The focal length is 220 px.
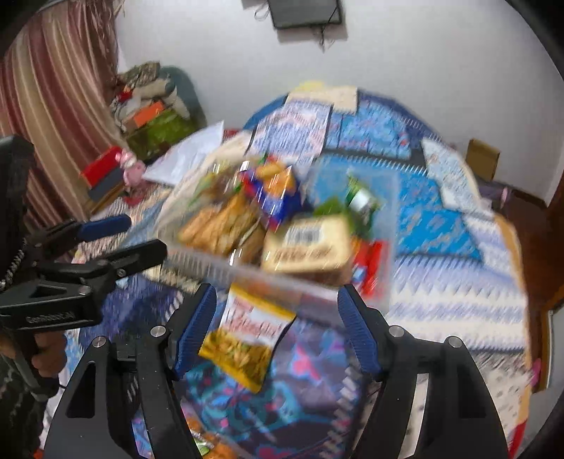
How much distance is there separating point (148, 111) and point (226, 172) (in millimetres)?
1474

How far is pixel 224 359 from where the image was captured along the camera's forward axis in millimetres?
154

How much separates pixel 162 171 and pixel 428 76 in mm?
1515

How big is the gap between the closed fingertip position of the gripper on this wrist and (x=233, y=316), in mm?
71

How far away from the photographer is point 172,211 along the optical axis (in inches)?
14.77

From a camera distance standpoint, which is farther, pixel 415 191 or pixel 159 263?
pixel 415 191

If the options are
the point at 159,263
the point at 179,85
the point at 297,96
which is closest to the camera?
the point at 159,263

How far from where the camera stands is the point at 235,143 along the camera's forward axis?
0.483 m

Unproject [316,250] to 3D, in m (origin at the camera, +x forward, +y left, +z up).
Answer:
(0.173, -0.033, -0.012)

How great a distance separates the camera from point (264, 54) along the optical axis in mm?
1020

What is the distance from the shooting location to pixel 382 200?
211mm

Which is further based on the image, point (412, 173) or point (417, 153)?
point (417, 153)

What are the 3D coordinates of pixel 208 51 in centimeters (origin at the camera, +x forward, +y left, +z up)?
(107.3, 47.0, 127.8)

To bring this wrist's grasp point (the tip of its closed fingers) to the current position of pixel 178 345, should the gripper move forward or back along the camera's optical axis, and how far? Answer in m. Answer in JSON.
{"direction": "back", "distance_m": 0.062}

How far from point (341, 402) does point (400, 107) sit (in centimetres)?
69.7

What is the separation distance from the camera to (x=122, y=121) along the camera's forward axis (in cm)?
117.1

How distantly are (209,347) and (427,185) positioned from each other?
0.379 m

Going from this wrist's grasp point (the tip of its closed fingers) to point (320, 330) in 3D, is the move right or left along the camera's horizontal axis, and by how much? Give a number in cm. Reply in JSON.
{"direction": "right", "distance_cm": 4.1}

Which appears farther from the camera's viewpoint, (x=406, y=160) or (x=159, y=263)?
(x=406, y=160)

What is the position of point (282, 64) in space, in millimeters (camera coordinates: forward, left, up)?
(1051, -41, 1048)

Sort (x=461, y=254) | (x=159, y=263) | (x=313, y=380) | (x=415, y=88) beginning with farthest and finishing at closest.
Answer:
(x=415, y=88) → (x=461, y=254) → (x=313, y=380) → (x=159, y=263)

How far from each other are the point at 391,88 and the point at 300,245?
4.296ft

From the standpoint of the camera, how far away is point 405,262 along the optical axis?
210 mm

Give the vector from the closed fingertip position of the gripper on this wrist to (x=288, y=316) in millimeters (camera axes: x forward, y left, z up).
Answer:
(64, -11, -40)

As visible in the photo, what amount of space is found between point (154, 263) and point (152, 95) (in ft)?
5.660

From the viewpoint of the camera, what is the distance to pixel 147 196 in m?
0.789

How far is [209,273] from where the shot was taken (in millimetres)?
213
